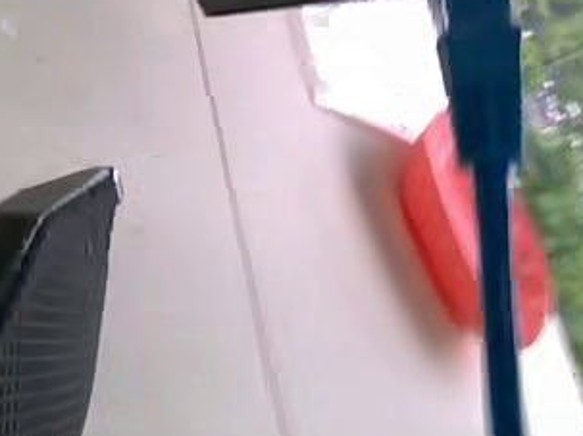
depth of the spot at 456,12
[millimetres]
Approximately 110 millimetres.

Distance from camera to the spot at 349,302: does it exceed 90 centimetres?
Nope.

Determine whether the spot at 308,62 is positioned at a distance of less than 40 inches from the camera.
Yep.

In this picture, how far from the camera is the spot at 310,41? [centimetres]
I'd say 44.0 centimetres.

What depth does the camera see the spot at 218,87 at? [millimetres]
339 millimetres from the camera.

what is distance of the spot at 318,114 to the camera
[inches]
Approximately 16.3 inches.

